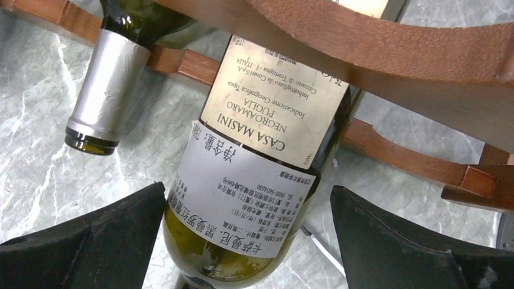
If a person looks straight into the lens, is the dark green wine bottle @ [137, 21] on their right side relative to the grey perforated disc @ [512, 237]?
Yes
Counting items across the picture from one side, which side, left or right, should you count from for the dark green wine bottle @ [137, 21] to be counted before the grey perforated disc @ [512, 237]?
Left
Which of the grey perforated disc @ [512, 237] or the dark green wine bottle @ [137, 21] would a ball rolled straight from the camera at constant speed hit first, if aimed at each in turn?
The dark green wine bottle
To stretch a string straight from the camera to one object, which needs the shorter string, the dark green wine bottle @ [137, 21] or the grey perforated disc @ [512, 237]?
The dark green wine bottle
